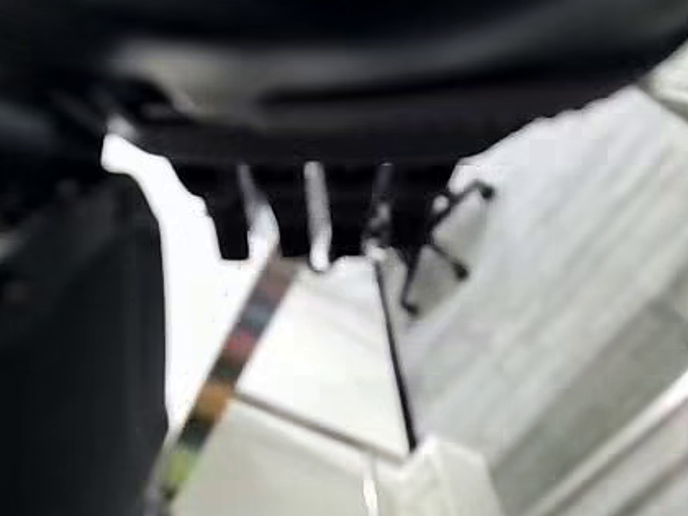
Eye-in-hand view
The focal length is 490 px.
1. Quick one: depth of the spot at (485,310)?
Approximately 130.7 cm.
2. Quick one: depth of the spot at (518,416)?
Approximately 111.1 cm.
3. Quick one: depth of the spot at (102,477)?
Approximately 6.4 cm.
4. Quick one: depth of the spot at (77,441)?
Approximately 6.0 cm.
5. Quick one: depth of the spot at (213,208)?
Approximately 10.7 cm.
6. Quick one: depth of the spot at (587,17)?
Approximately 4.8 cm.
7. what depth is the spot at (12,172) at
Its depth is about 5.4 cm.
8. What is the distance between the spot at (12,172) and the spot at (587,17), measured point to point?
Looks like 6.1 cm.
